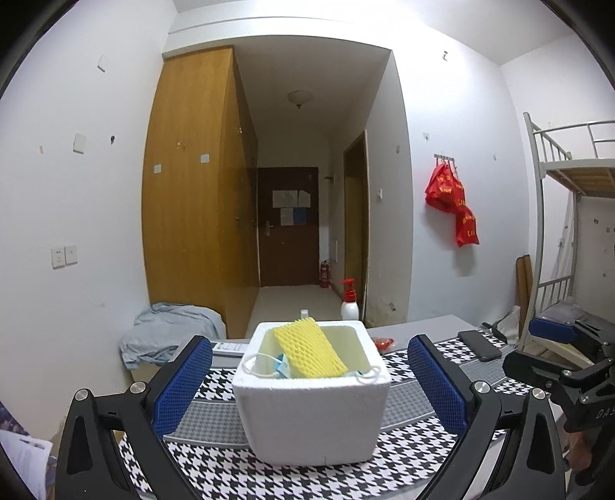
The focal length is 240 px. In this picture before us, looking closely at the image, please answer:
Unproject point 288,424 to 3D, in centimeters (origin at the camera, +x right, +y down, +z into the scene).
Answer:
(-2.4, 18.0, 22.9)

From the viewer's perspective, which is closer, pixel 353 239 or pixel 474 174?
pixel 474 174

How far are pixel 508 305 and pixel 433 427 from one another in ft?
7.543

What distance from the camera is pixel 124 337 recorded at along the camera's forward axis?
1.018 meters

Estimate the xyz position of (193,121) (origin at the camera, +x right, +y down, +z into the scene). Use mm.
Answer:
(-795, -1002, 1250)

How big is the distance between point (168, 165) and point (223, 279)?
0.896 m

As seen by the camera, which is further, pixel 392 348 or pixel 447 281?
pixel 447 281

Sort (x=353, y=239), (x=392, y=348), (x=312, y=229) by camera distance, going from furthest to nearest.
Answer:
(x=312, y=229)
(x=353, y=239)
(x=392, y=348)

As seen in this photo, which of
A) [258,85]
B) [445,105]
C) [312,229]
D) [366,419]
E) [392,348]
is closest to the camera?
[366,419]

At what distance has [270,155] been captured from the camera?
372.1 centimetres

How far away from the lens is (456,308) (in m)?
1.622

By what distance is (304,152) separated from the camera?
377.9 centimetres

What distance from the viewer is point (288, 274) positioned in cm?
412.0

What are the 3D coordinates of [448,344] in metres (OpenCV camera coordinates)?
(0.392, 0.217, 0.560)

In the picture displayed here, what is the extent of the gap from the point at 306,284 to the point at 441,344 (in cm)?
364.7

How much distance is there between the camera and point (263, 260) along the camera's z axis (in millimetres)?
4029

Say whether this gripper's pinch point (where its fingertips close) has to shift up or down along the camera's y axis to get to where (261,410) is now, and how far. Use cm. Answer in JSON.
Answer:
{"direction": "down", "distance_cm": 12.3}

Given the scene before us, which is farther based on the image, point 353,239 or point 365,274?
point 353,239

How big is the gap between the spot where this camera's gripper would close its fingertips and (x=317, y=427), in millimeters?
181

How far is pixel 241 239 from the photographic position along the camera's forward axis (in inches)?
91.94

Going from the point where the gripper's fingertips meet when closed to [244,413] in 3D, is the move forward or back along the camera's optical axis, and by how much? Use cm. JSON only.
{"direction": "forward", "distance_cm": 9.6}

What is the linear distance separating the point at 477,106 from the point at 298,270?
3.594 meters

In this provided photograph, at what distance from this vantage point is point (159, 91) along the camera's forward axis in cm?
114.5

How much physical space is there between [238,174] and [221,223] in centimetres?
79.5

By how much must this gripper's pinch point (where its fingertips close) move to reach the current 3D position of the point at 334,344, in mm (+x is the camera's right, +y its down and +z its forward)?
(43, 95, 252)

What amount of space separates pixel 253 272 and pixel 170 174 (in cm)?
205.6

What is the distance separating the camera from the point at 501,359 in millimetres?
431
